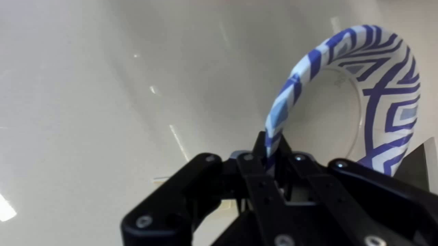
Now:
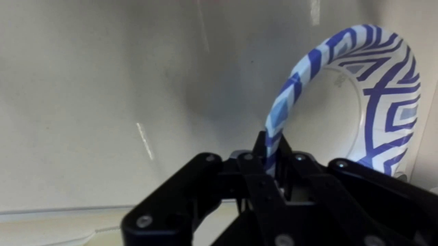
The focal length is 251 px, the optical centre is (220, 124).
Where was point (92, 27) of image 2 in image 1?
[232, 60]
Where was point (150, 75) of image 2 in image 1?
[260, 83]
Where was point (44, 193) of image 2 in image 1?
hidden
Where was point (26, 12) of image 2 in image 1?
[205, 57]
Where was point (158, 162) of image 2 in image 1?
hidden
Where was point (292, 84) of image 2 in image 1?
moved
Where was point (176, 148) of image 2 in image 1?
hidden
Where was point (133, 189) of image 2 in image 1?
hidden
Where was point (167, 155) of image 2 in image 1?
hidden
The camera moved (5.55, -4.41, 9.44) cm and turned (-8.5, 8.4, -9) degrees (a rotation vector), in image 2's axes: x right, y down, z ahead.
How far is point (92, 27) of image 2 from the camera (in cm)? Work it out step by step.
In image 1: (232, 60)
Lens distortion: small
Without the rotation = (232, 60) rotated by (8.5, -8.4, 9) degrees = (208, 18)
Disparity in x = 208 - 92 = 116 px
Pixels from centre = 208 - 220 = -12 px
Depth = (focal length * move right - pixels from centre * move ahead) / disparity = (251 * 5.55 - (-12) * 9.44) / 116 = (1393.05 - (-113.28)) / 116 = 1506.33 / 116 = 13.0 cm
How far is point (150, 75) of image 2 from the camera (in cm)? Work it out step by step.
In image 1: (260, 83)
Lens distortion: small
Without the rotation = (260, 83) rotated by (8.5, -8.4, 9) degrees = (233, 49)
Disparity in x = 233 - 150 = 83 px
Pixels from centre = 233 - 220 = 13 px
Depth = (focal length * move right - pixels from centre * move ahead) / disparity = (251 * 5.55 - 13 * 9.44) / 83 = (1393.05 - 122.72) / 83 = 1270.33 / 83 = 15.3 cm
